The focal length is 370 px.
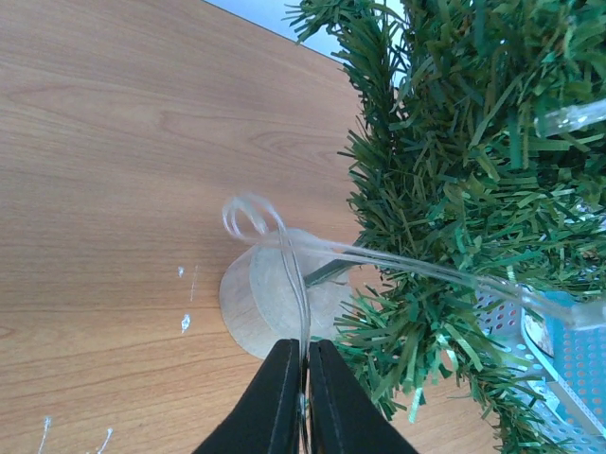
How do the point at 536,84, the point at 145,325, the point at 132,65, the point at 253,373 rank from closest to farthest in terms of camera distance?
the point at 536,84
the point at 145,325
the point at 253,373
the point at 132,65

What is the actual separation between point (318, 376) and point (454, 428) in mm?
384

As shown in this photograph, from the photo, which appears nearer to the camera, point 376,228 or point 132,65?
point 376,228

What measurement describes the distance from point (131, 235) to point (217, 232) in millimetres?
69

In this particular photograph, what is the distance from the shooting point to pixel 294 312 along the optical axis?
256mm

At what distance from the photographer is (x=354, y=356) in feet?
0.492

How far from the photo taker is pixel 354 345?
15.6 cm

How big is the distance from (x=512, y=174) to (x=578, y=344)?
23.27 inches

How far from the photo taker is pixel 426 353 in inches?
5.58

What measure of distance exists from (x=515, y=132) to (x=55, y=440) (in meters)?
0.252

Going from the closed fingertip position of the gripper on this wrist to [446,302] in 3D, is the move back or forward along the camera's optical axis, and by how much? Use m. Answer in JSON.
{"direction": "forward", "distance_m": 0.049}

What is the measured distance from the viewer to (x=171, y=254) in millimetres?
280

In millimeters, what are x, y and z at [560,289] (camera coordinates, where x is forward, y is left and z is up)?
(177, -126, -30)

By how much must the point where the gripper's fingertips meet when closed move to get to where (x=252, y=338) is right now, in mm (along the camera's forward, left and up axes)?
(169, 35, -44)

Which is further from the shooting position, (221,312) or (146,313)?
(221,312)

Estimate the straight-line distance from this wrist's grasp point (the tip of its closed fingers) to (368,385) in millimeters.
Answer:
54

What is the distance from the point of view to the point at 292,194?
1.264 feet

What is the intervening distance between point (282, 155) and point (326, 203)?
0.071 meters

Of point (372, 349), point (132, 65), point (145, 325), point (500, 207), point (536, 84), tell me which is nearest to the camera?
point (536, 84)

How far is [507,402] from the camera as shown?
6.85 inches

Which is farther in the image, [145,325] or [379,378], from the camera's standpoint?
[145,325]

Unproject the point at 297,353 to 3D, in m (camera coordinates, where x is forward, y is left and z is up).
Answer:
(0.086, 0.001, -0.029)

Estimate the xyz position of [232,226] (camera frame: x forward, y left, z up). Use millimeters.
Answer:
(313, 57, 1)

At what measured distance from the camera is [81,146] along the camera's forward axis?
27.4 centimetres

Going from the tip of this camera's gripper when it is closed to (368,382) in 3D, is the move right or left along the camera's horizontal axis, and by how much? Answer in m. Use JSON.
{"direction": "right", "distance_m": 0.025}

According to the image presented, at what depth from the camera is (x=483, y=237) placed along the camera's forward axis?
0.136m
